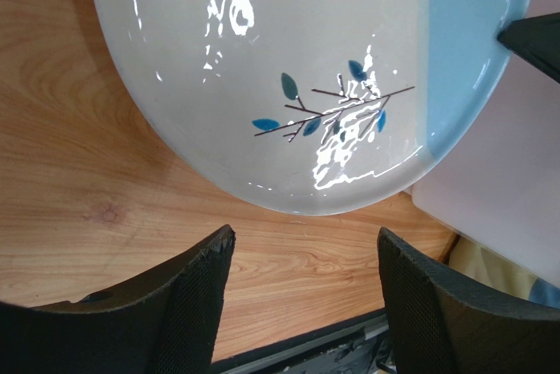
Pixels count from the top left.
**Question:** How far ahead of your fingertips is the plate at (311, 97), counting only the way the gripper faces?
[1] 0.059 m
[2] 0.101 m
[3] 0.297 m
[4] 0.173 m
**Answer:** 1

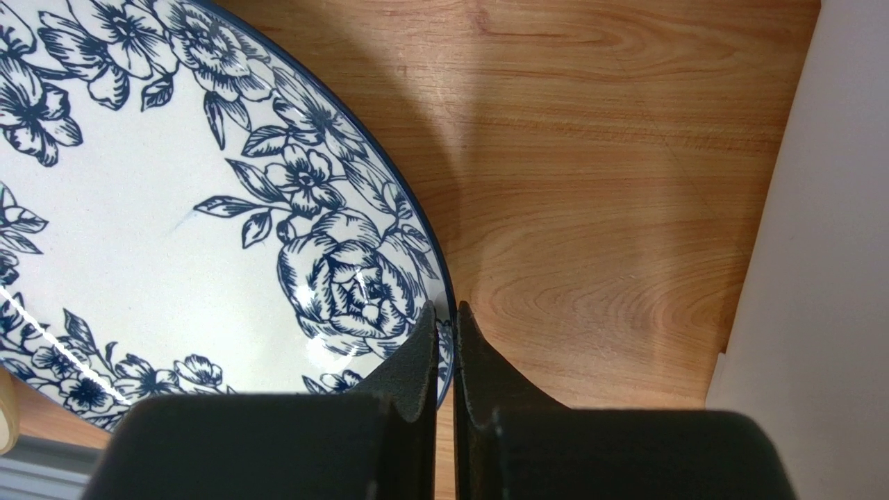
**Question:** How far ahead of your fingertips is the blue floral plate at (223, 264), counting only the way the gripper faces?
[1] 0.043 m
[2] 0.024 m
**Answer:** 2

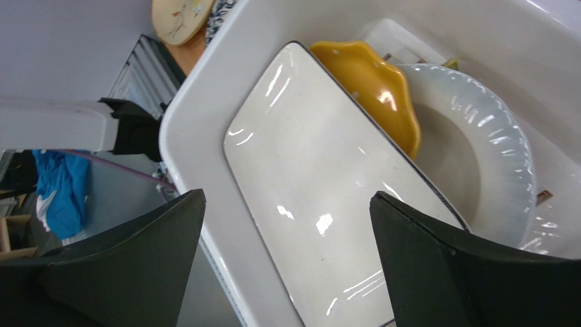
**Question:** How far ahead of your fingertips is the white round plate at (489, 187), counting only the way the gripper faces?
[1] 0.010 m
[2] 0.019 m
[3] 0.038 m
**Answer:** 3

